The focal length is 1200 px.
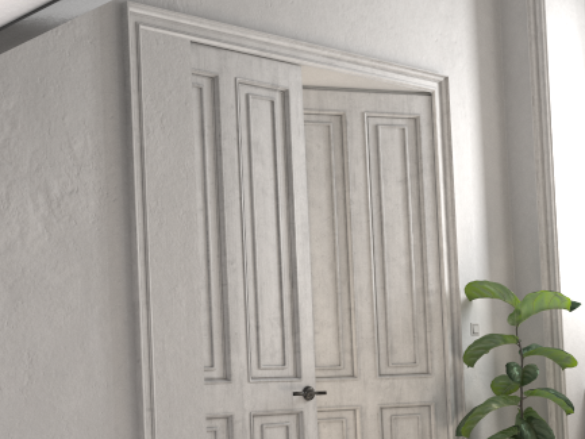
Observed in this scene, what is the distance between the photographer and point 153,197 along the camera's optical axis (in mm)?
5991

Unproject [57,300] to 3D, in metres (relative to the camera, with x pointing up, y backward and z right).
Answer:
(-0.38, -5.55, -1.08)

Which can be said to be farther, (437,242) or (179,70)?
(437,242)

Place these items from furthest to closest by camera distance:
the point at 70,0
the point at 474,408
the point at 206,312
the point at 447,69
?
the point at 447,69 → the point at 474,408 → the point at 206,312 → the point at 70,0

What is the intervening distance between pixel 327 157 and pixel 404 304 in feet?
3.29

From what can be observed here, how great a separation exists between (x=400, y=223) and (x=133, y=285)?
2.11 meters

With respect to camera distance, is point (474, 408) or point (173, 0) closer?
point (173, 0)

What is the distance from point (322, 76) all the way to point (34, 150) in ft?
6.85

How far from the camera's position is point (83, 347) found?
560 cm

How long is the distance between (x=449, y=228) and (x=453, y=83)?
95 centimetres

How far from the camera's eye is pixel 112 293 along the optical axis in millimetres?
5750

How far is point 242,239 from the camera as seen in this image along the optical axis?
636cm

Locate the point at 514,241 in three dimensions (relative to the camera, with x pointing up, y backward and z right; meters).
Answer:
(-0.14, -7.85, 1.46)

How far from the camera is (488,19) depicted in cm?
800

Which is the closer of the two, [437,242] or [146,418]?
[146,418]

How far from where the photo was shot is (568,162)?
25.5 feet

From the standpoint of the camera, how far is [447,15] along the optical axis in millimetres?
7723

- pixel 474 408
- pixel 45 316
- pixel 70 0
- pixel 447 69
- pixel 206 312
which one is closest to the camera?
pixel 70 0

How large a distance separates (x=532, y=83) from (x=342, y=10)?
1486 millimetres

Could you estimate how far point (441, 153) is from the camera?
24.6 ft

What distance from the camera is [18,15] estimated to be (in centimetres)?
471

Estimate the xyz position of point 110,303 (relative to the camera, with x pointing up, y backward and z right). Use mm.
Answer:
(-401, -5733, -866)

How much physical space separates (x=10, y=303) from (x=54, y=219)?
461mm
